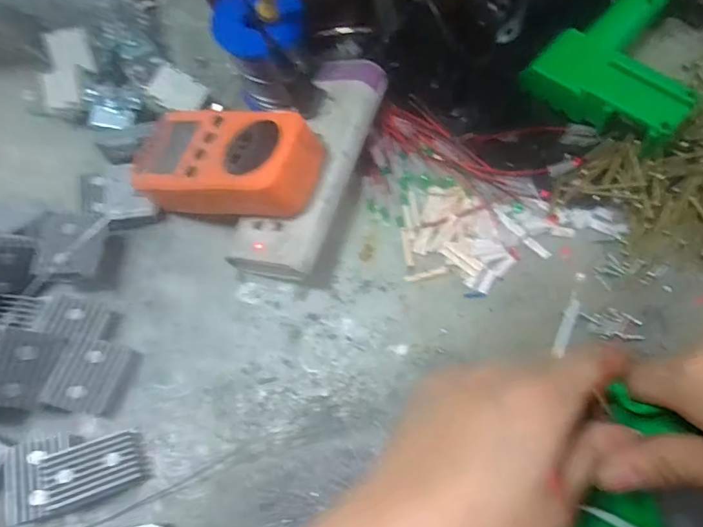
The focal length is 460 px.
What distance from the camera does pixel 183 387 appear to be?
31.7 centimetres

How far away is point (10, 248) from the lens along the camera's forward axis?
0.336 m

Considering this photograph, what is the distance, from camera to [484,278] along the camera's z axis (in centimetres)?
30.9

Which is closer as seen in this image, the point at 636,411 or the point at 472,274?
the point at 636,411

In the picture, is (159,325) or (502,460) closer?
(502,460)

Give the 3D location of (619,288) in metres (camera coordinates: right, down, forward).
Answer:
(0.183, 0.017, 0.290)

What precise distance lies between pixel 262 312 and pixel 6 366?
14.5 centimetres

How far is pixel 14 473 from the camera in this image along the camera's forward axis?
0.294m

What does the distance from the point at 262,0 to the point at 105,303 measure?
0.754 feet

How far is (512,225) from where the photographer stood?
12.62 inches

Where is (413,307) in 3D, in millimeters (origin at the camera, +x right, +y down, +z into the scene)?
(45, 31, 314)

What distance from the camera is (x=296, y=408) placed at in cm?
29.8

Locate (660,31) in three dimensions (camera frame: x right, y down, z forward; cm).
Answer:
(26.1, -19.4, 37.3)

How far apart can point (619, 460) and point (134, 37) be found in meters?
0.458

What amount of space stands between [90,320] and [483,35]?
349 millimetres

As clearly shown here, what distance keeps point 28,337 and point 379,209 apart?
0.231 meters

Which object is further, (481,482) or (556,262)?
(556,262)

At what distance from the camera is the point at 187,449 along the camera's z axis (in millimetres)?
298

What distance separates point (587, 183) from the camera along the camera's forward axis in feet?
1.036

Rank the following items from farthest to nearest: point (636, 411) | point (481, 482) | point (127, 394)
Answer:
1. point (127, 394)
2. point (636, 411)
3. point (481, 482)

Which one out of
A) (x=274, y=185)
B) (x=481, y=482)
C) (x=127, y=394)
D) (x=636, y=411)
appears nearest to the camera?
(x=481, y=482)

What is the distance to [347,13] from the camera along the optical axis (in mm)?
419

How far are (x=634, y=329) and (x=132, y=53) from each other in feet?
1.441
